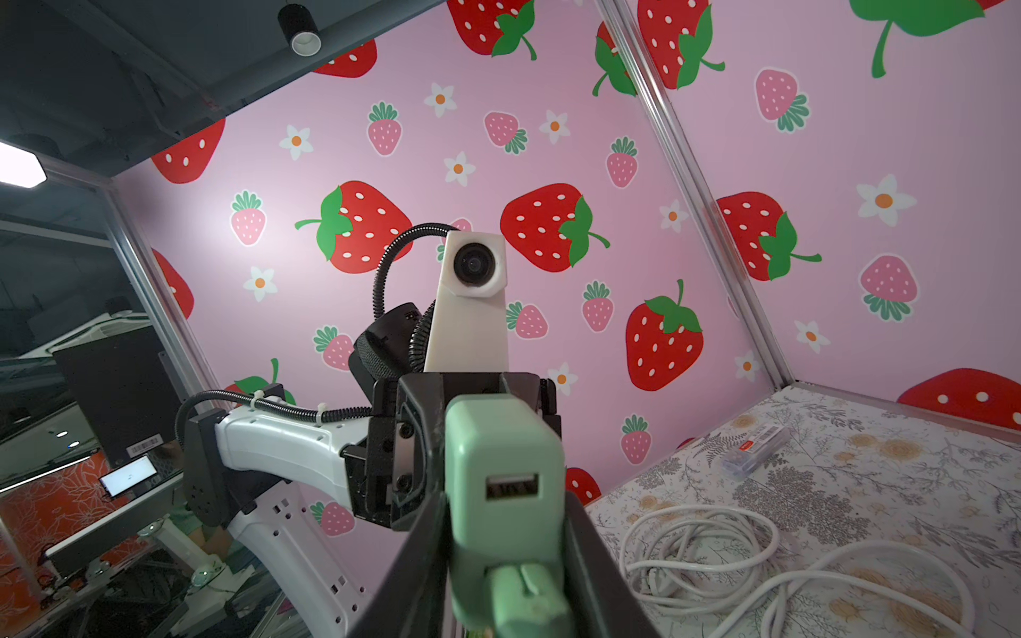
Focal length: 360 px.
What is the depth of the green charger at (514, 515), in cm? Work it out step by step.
Real span ≈ 2.6 cm
Opposite edges: (450, 519), (563, 513)
Span in pixels = √((563 - 450)² + (519 - 513)²) = 113 px
Depth = focal length × real span / span in pixels = 360 × 2.6 / 113 = 8.3 cm
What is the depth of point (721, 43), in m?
0.568
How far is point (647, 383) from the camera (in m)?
0.749
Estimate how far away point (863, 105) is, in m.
0.437
